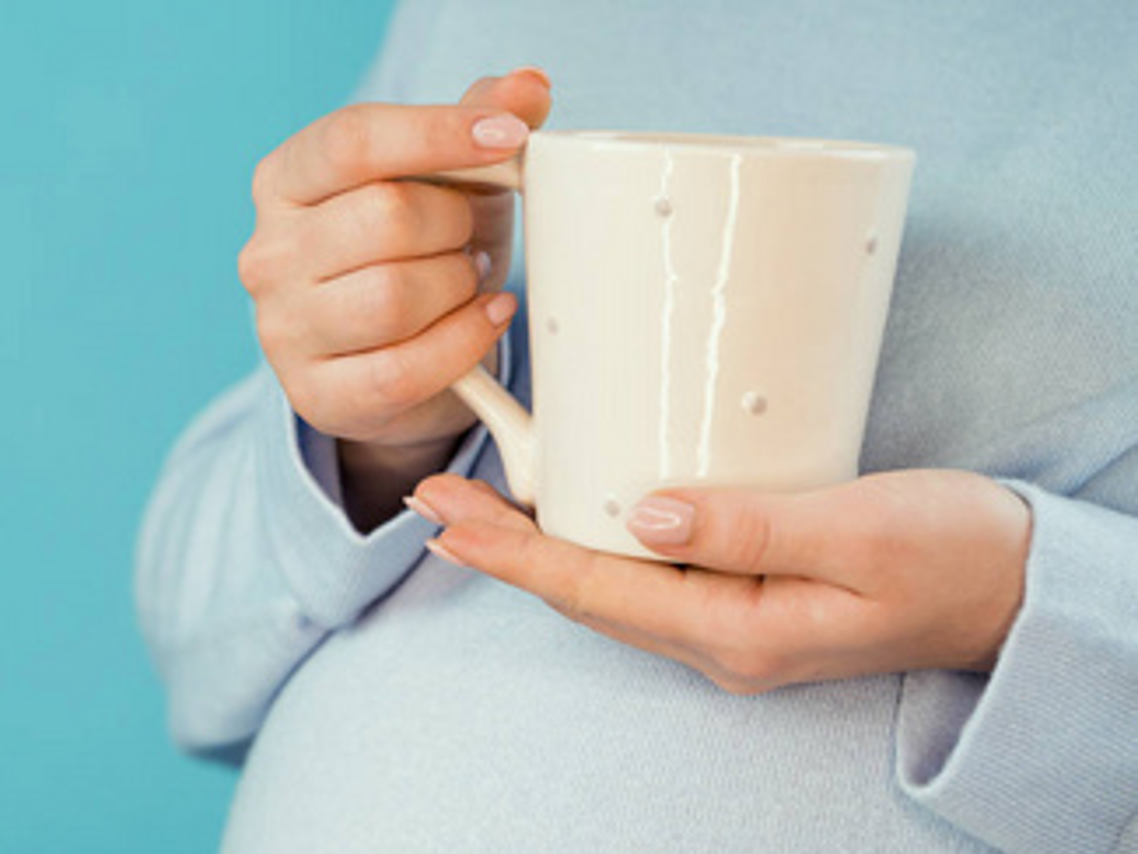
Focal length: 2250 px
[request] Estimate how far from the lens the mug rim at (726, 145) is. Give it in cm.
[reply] 56.3
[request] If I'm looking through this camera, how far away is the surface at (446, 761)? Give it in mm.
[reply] 631
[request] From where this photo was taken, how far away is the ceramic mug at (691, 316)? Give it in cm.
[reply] 52.0
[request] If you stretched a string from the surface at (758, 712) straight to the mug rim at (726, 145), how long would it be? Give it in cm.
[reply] 14.9
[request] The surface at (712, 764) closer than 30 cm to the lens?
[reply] no
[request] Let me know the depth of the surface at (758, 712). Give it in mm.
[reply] 595
